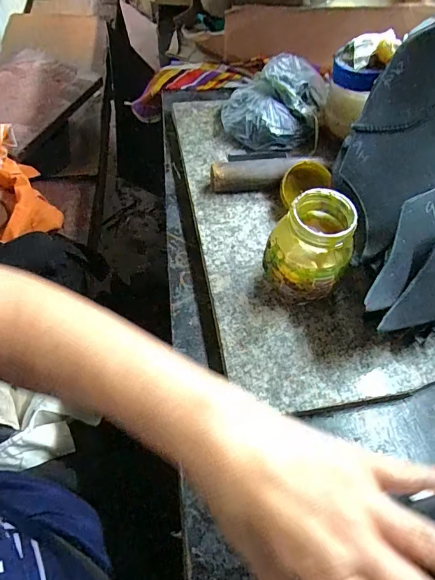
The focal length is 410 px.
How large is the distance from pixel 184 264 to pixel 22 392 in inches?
12.38

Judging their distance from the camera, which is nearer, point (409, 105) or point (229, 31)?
point (409, 105)

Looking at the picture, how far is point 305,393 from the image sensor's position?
1.074ft

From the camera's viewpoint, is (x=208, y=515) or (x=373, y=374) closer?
(x=208, y=515)

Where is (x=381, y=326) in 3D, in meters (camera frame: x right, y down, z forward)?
(0.117, 0.026, 0.290)

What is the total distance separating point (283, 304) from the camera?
0.37 metres

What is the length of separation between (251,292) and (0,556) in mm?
258

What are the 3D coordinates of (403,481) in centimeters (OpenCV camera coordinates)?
(10.0, 10.3, 21.8)

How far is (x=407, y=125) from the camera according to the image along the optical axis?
12.85 inches

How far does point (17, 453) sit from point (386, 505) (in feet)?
1.55

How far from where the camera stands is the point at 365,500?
0.21 meters

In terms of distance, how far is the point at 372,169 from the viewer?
335 mm

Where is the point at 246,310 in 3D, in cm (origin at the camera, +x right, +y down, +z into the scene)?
(2.6, 1.8, 36.5)

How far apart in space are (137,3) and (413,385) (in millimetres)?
2366

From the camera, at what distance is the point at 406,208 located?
0.955ft

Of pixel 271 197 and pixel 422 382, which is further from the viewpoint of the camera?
pixel 271 197

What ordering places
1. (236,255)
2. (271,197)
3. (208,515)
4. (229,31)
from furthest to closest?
(229,31) → (271,197) → (236,255) → (208,515)

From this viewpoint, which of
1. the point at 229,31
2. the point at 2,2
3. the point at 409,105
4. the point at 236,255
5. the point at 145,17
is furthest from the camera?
the point at 145,17

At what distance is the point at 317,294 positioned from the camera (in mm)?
342

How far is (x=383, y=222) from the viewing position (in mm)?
322

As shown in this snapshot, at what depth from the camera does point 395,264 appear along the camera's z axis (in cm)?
29.3

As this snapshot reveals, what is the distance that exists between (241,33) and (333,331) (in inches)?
17.05

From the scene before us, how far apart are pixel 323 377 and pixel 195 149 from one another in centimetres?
29.5
